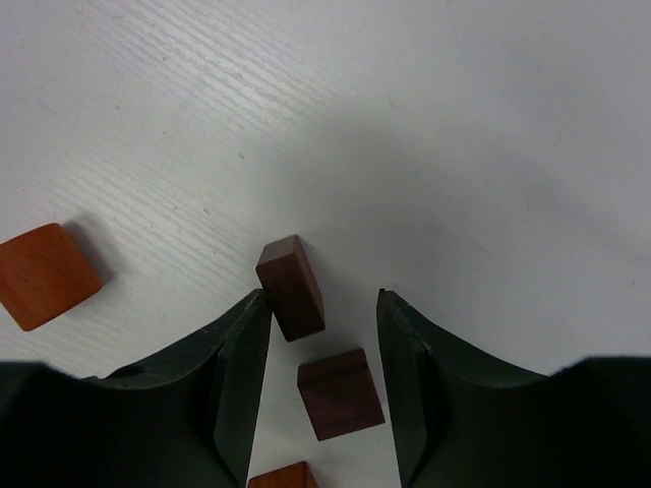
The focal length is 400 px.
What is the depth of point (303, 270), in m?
0.135
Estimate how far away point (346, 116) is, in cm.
14.9
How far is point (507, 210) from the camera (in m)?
0.159
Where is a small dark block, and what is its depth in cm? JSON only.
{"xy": [336, 385], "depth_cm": 16.0}
